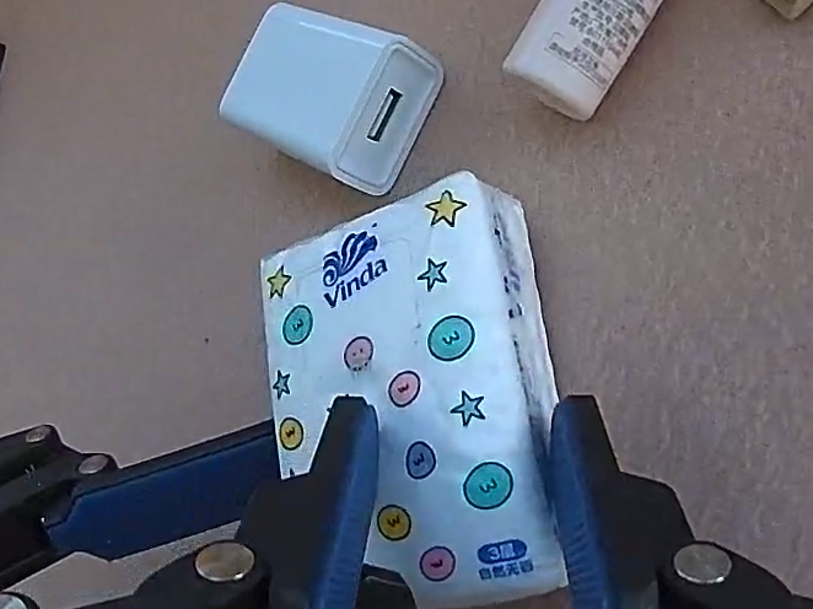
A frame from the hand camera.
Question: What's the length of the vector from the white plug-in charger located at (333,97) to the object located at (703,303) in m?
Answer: Somewhere around 0.090 m.

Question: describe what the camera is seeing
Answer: A dark gripper with blue-lined jaws is around a white Vinda tissue pack printed with stars and round faces, with a white USB charger and part of a white container with printed text nearby on a brownish surface.

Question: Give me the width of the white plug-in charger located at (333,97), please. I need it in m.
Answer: Around 0.034 m across.

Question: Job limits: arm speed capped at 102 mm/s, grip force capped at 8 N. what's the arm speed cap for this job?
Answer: The arm speed is capped at 102 mm/s.

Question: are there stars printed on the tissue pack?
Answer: Yes, there are yellow and blue stars printed on it.

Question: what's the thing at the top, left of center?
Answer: It's a white USB charger block.

